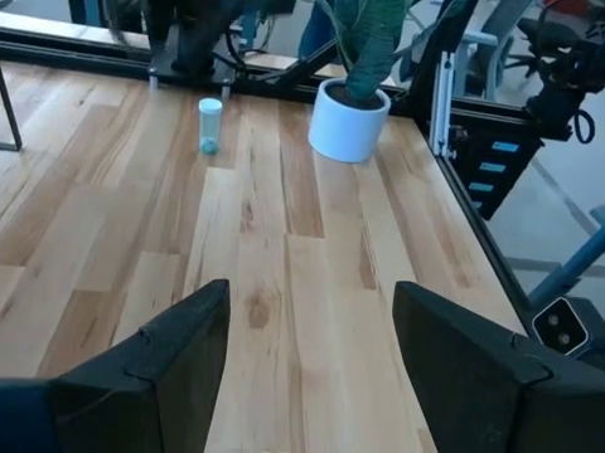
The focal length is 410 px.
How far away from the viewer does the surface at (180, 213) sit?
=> The surface at (180, 213) sits 16.4 in from the camera.
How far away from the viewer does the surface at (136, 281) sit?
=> The surface at (136, 281) sits 13.5 in from the camera.
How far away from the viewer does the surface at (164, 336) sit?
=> The surface at (164, 336) sits 2.8 in from the camera.
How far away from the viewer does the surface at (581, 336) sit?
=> The surface at (581, 336) sits 13.6 in from the camera.
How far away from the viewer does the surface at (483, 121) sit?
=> The surface at (483, 121) sits 27.3 in from the camera.
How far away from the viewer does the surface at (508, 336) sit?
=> The surface at (508, 336) sits 3.0 in from the camera.
